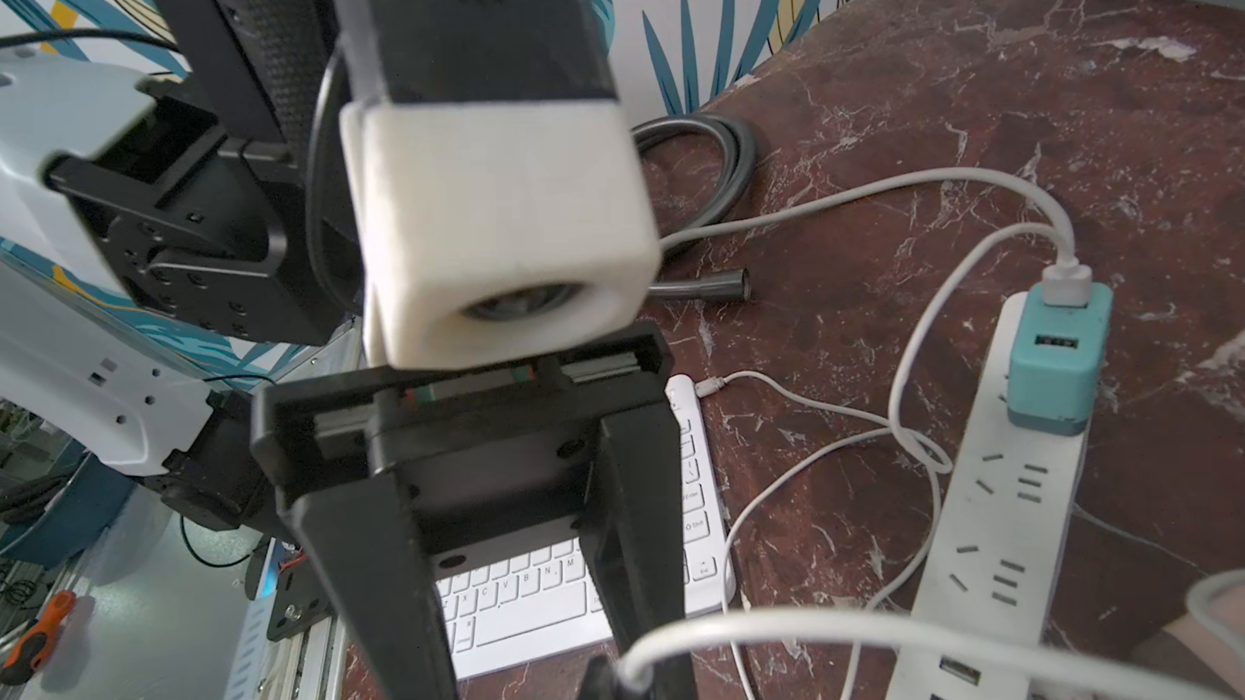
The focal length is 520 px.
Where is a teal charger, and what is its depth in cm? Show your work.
Pixel: (1057, 354)
Edges: (1041, 431), (1066, 306)
Span in the image = √((1066 − 1041)² + (431 − 306)²) = 127 px
Actual span ≈ 4.9 cm
Distance = focal length × actual span ÷ span in the image = 520 × 4.9 ÷ 127 = 20.1 cm
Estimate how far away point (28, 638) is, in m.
0.595
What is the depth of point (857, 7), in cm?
52.2
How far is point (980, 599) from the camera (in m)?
0.202
